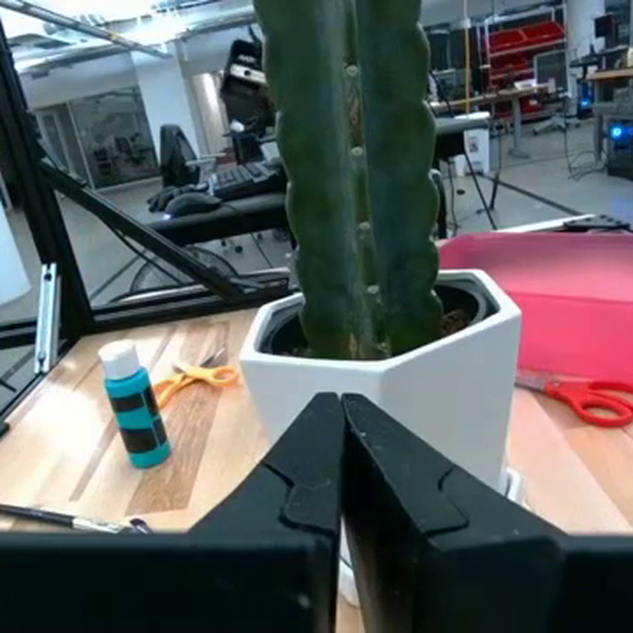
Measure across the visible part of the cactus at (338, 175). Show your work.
Physical span ≈ 6.2 cm
Endpoints: (290, 183), (429, 163)
Apparent span = √((429 - 290)² + (183 - 163)²) = 140 px
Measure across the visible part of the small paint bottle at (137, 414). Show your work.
Physical span ≈ 10.3 cm
Endpoints: (114, 344), (154, 465)
Apparent span = √((154 - 114)² + (465 - 344)²) = 127 px
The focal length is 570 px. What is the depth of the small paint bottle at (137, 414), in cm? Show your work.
Depth = focal length · physical span / apparent span = 570 · 10.3 / 127 = 46.2 cm
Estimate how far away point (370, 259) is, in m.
0.25
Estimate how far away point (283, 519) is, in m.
0.06
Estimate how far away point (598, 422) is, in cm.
39.1
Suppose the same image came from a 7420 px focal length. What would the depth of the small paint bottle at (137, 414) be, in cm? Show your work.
Depth = focal length · physical span / apparent span = 7420 · 10.3 / 127 = 601.8 cm
